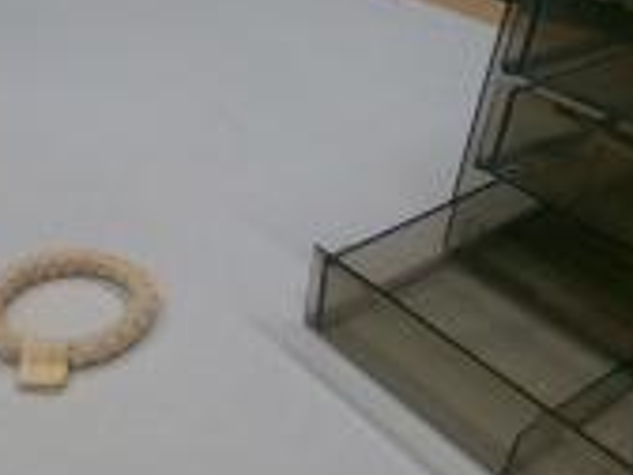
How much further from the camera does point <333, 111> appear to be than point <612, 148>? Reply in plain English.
My estimate is 15.3 centimeters.

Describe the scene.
A beige braided ring with a small tag lies on a pale, smooth surface at the left. On the right is a smoky, see-through drawer unit with its lowest visible drawer pulled open. The open drawer looks empty and has a divider in it.

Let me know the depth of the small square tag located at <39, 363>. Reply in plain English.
22.8 centimeters, roughly.

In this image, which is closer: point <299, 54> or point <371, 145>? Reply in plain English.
It's point <371, 145>.

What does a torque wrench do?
It tightens a bolt or nut to a chosen torque.

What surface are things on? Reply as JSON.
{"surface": "flat, smooth tabletop", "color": "pale bluish grey"}

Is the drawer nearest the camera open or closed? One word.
Open

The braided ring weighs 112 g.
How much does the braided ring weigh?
The braided ring weighs 112 g.

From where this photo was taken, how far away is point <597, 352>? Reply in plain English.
27.0 centimeters, roughly.

